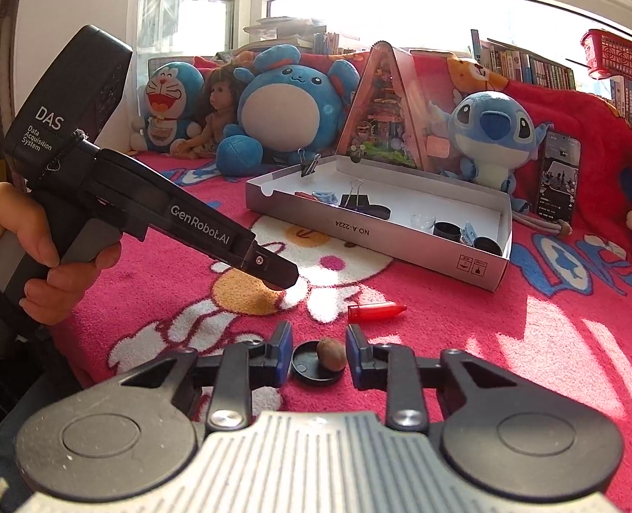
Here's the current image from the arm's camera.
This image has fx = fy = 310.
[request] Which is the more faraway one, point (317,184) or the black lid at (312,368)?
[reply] Point (317,184).
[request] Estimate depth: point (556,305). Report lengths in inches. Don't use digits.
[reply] Nine inches.
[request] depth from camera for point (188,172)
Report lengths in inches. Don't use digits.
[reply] Twenty inches.
